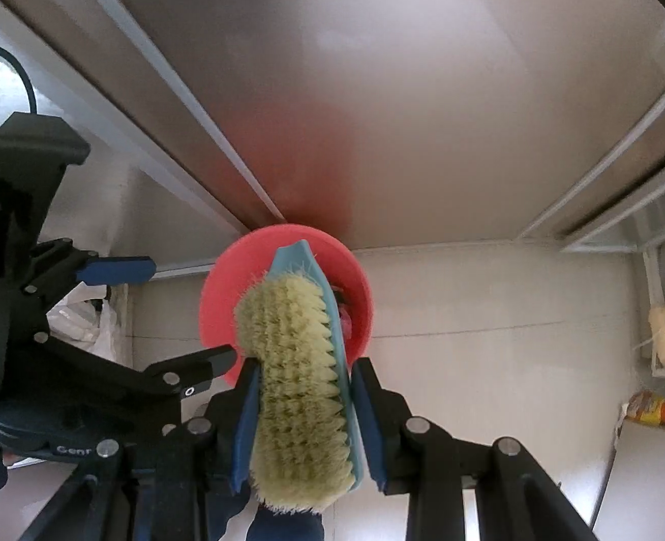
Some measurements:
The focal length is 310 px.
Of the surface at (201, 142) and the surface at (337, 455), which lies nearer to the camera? surface at (337, 455)
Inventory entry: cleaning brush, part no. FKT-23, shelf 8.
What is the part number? FKT-23
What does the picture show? A black robotic gripper holds a scrub brush with pale bristles and a blue back above a red bin on a light tiled floor.
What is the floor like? It is a pale, smooth tiled floor next to metallic-looking panels.
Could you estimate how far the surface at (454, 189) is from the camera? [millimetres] 326
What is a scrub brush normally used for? It is used for scrubbing dirt off surfaces or fabric.
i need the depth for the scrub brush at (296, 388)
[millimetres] 94
